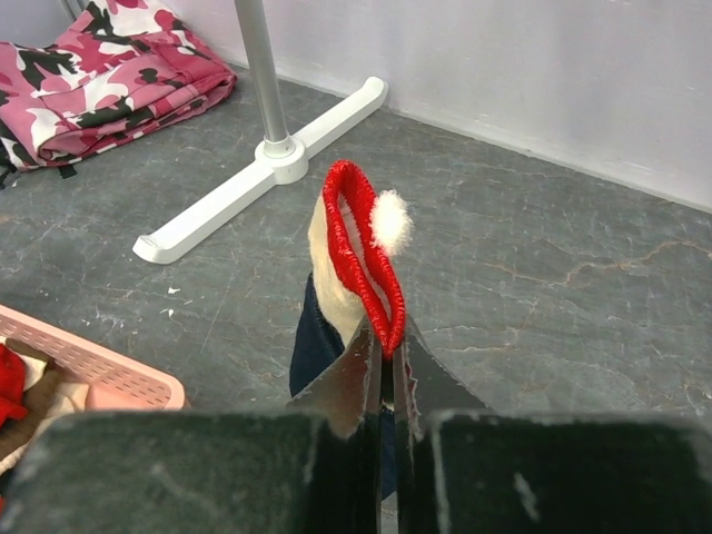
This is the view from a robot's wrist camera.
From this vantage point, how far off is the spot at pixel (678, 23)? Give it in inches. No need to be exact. Roughly 16 inches
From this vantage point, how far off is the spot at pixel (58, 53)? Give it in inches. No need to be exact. Roughly 27 inches
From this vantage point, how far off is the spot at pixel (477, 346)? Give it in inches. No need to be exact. Roughly 16 inches
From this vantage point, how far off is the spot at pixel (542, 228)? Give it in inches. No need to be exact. Roughly 19 inches
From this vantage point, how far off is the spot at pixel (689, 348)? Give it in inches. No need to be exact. Roughly 15 inches
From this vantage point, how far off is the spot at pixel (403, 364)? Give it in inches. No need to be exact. Roughly 4 inches
